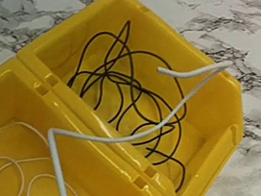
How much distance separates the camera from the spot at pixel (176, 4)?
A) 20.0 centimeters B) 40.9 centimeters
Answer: B
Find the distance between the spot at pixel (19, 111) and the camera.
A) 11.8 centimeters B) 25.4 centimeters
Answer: B
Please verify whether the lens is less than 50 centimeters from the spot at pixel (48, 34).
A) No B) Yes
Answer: B
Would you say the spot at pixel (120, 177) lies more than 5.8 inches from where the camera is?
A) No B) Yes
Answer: B
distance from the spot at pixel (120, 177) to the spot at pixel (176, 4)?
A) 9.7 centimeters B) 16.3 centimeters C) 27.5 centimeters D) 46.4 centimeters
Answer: C
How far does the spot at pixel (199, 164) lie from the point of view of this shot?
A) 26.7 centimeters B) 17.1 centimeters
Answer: A
